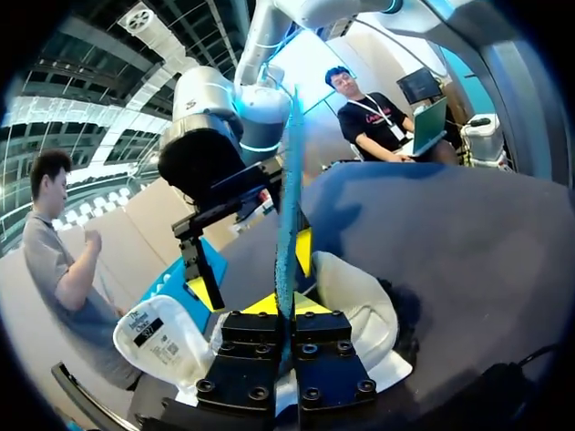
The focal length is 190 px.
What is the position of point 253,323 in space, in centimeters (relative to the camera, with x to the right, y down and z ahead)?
(-1.4, 4.4, 7.0)

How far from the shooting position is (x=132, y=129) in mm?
3422

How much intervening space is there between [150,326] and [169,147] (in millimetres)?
151

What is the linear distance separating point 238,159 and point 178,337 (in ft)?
0.578

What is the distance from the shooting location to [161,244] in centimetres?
216.6

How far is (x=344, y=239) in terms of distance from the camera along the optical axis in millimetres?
343

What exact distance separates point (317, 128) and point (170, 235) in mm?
2297

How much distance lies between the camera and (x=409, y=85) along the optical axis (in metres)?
1.577

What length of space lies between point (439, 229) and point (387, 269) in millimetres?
92

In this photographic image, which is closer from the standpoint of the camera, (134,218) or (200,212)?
(200,212)

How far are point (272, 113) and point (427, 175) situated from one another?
1.058 ft

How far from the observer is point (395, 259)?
0.725 ft

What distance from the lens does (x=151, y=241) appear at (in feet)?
6.770

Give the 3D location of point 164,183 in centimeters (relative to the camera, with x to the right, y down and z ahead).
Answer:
(-172.8, -45.6, 229.1)

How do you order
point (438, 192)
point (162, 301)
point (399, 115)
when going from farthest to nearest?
point (399, 115) > point (438, 192) > point (162, 301)

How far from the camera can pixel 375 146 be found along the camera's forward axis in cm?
105.3

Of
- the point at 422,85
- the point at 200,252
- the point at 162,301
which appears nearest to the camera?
the point at 162,301

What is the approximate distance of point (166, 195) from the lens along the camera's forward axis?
7.545 feet

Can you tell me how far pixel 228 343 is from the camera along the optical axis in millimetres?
60

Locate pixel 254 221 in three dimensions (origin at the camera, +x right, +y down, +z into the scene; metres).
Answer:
(-0.290, 0.056, 1.690)

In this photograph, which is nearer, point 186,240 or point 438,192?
point 186,240

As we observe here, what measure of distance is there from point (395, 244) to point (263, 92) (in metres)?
0.324
